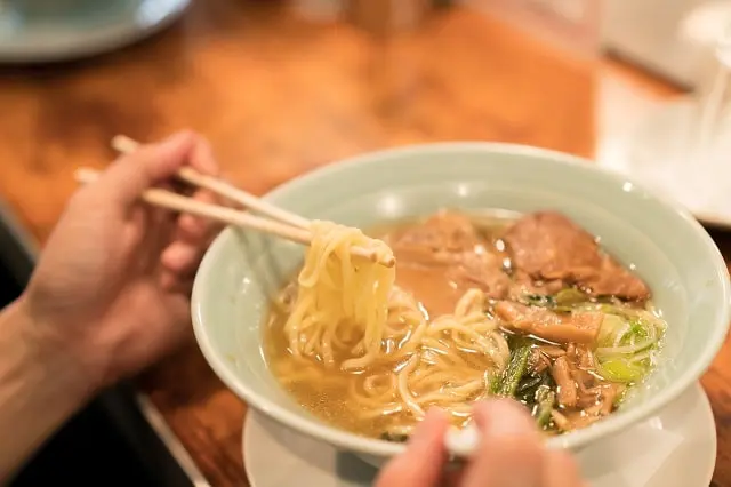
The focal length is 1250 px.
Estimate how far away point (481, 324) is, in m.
0.529
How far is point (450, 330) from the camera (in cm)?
53.2
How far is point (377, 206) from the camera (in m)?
0.580
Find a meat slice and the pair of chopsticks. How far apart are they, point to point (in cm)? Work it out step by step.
Meat slice: at (568, 256), depth ≈ 54.9 cm
Pair of chopsticks: at (226, 215), depth ≈ 53.3 cm
Offset across the image ≈ 14.9 cm
Depth offset = 54.9 - 53.3 = 1.6 cm
Distance = √(offset across the image² + depth offset²) = √(14.9² + 1.6²) = 15.0 cm
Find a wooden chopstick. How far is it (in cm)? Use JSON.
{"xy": [229, 216], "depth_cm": 53.2}
